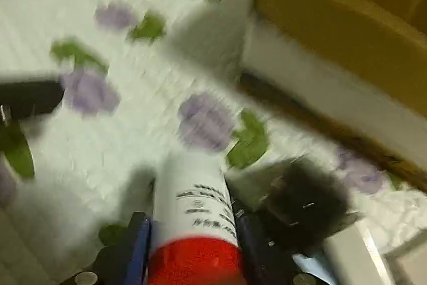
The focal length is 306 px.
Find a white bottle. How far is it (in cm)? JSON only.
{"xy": [193, 206], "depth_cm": 11.3}
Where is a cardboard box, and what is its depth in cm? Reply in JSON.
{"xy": [383, 43], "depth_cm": 13.9}
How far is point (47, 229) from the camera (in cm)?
12.8
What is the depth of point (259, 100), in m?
0.232
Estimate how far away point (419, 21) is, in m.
0.249
